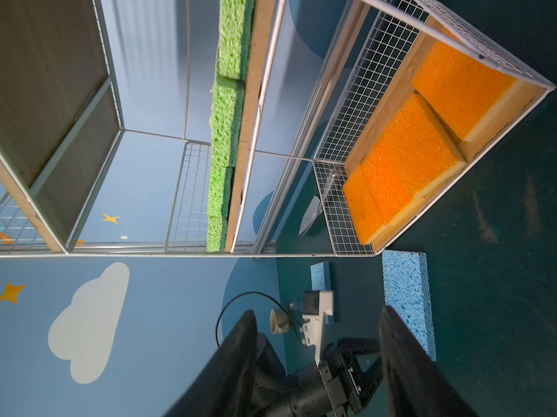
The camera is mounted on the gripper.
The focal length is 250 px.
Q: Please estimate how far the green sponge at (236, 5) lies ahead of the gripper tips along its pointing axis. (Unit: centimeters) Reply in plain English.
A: Around 11.6 cm forward.
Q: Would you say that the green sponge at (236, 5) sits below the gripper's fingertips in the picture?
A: No.
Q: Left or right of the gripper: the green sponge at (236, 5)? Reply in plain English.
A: It's left for the green sponge at (236, 5).
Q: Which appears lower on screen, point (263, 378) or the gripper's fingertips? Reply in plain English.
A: In the image, point (263, 378) appears lower than the gripper's fingertips.
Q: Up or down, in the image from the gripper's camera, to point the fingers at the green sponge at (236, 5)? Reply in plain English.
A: Shift up.
